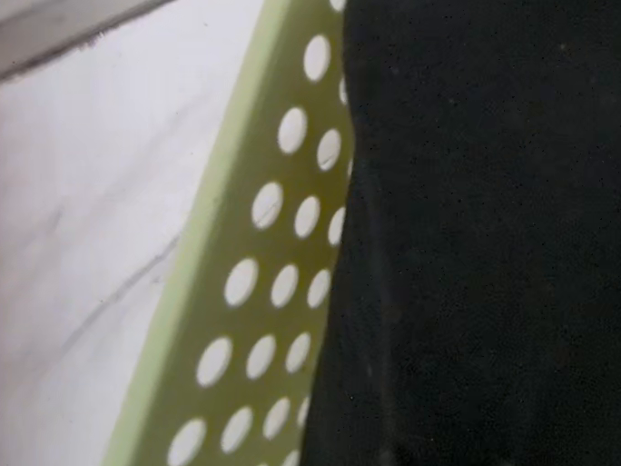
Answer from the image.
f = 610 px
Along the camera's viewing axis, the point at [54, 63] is 0.260 m out.
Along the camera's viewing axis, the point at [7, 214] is 0.261 m out.
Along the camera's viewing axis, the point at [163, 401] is 0.123 m out.
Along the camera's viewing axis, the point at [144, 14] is 0.244 m out.
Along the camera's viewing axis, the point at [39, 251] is 0.252 m out.
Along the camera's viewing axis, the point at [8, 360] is 0.252 m out.
